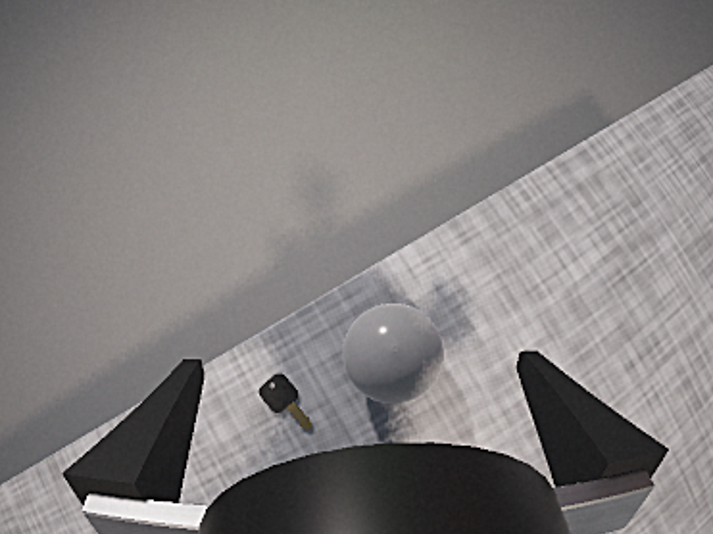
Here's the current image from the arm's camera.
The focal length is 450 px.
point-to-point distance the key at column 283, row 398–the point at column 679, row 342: 11.1 inches
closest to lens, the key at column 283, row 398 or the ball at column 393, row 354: The ball
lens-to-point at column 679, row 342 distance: 10.5 inches
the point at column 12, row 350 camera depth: 46.2 inches
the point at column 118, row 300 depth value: 47.2 inches
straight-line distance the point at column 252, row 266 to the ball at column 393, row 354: 40.4 inches
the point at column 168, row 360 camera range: 45.0 inches
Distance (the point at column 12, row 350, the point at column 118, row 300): 18.4 inches
